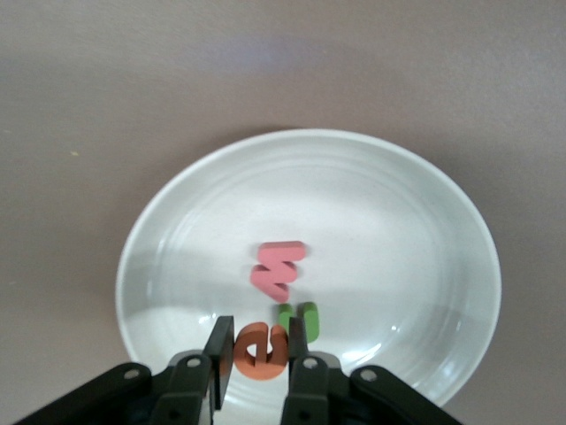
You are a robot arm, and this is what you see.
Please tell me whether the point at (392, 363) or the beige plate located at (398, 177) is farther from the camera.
the point at (392, 363)
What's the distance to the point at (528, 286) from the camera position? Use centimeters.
19.9 centimetres
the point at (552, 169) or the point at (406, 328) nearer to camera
the point at (552, 169)
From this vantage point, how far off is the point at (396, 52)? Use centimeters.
15.8 centimetres
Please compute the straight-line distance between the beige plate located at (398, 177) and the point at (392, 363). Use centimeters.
11.9 centimetres
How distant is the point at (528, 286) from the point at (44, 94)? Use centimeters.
28.1 centimetres
